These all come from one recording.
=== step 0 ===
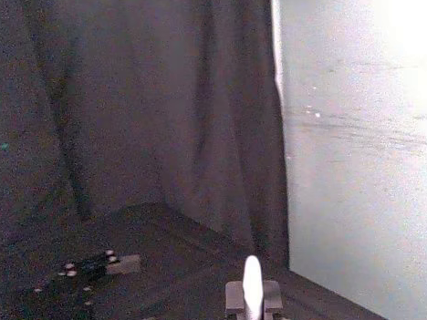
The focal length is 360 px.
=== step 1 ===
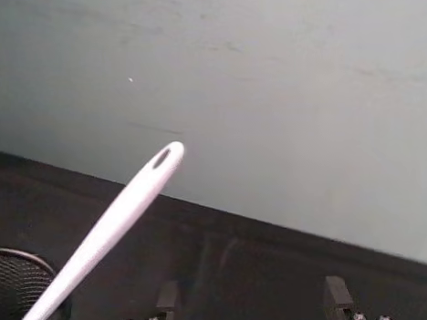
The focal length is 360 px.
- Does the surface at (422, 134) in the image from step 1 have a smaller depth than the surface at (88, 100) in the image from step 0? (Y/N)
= Y
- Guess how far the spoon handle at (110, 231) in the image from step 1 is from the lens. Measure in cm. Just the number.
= 15.6
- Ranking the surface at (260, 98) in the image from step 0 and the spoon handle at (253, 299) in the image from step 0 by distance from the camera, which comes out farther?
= surface at (260, 98) in the image from step 0
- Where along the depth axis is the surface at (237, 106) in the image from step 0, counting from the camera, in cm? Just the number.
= 85.0
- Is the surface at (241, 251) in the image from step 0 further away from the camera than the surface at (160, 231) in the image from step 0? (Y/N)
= N
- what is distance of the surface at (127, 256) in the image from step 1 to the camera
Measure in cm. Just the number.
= 33.6
